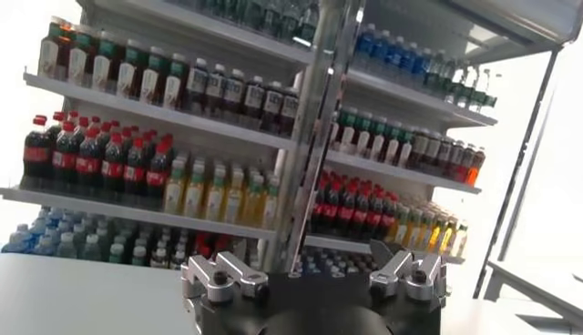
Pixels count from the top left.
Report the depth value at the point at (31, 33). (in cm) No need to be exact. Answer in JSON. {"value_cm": 127}
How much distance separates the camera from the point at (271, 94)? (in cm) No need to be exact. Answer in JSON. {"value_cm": 114}
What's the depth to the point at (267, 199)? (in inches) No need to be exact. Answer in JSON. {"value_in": 46}
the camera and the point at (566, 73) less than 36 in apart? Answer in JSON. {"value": false}
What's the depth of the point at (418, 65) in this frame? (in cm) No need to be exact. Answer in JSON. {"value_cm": 132}
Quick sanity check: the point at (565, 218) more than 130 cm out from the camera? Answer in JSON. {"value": true}
